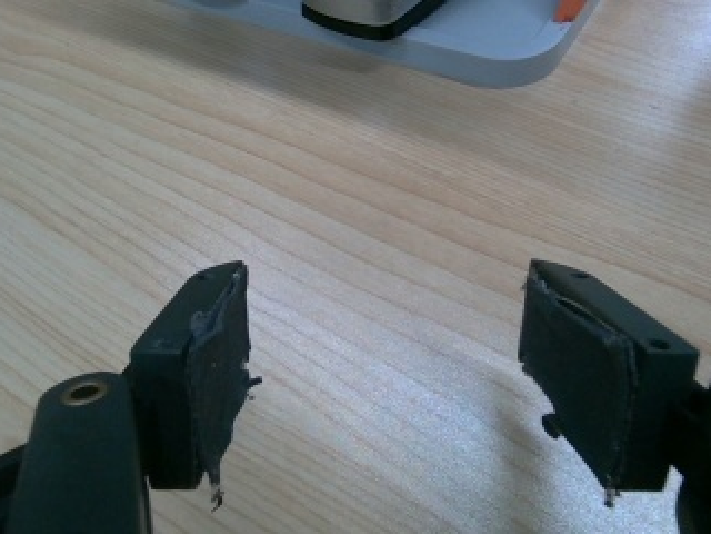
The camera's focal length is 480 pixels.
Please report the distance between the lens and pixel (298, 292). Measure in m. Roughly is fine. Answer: 0.15 metres
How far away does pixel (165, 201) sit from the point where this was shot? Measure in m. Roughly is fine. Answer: 0.18 metres
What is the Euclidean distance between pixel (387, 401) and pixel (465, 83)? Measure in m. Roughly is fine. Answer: 0.13 metres
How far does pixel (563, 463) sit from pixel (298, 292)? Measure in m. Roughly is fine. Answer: 0.08 metres
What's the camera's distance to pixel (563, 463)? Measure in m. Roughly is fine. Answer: 0.11 metres
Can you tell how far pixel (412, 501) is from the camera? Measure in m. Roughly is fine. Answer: 0.11 metres
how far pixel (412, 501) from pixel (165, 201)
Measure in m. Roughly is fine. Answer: 0.13 metres
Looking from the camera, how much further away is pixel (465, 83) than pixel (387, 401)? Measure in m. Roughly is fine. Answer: 0.06 metres
